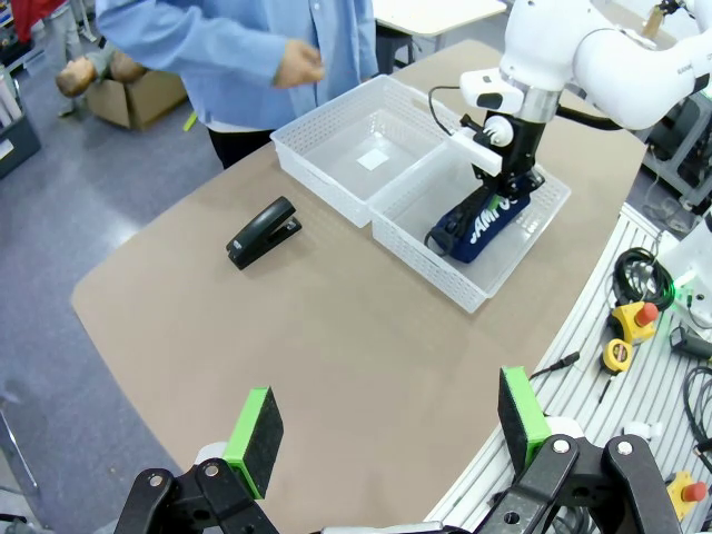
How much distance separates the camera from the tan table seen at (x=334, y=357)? 52.0 centimeters
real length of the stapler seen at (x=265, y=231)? 11.9 centimeters
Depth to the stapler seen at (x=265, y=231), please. 56.3 centimeters
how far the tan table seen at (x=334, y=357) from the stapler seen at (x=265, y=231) 20.2 centimeters
